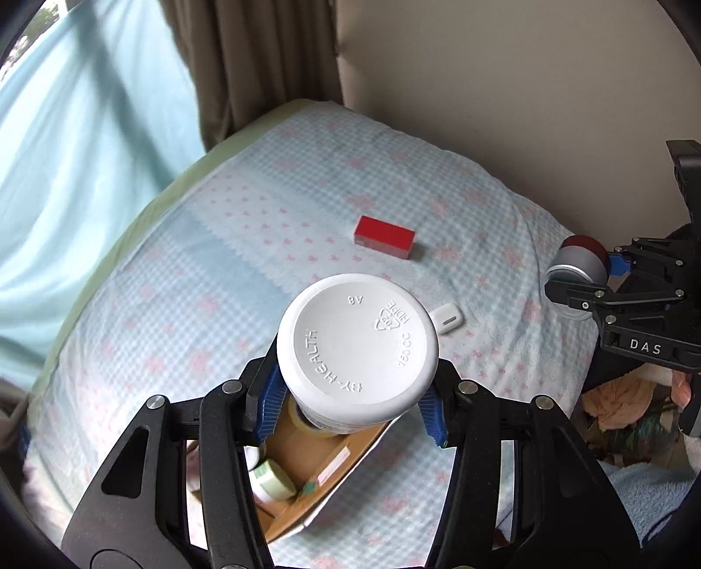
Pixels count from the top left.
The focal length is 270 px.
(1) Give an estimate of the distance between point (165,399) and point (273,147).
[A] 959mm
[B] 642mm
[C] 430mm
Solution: B
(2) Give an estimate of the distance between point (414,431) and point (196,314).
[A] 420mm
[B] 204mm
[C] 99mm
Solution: A
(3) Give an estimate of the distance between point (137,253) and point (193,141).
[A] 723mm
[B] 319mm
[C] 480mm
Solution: C
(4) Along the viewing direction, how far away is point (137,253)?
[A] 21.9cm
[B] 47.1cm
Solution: B
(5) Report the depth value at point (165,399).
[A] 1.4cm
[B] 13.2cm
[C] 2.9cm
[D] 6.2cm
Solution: D
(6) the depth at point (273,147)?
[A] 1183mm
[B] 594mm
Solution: B
